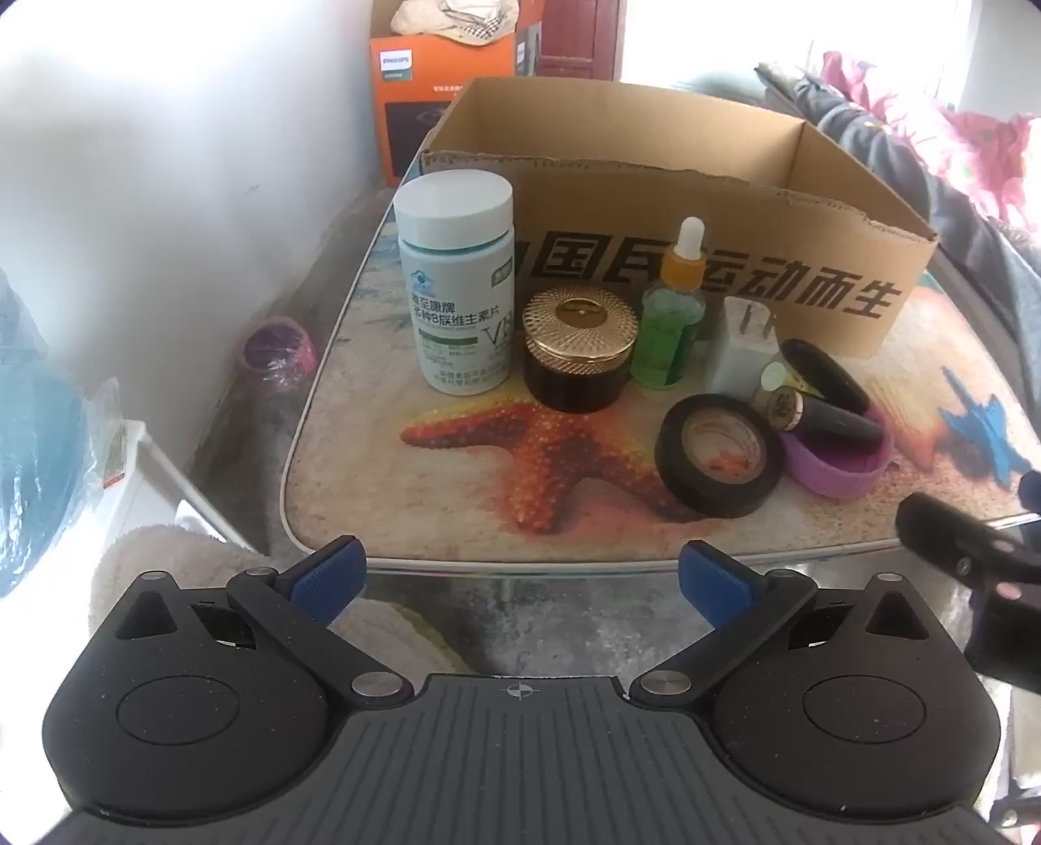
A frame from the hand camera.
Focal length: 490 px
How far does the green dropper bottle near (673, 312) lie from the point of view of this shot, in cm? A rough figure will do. 22 centimeters
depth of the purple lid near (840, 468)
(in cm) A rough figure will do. 20 centimeters
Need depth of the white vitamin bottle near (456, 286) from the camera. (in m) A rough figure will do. 0.20 meters
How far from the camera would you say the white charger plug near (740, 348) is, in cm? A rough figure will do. 22 centimeters
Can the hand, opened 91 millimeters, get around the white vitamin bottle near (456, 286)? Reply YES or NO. YES
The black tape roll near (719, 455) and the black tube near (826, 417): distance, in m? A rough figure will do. 0.06 meters
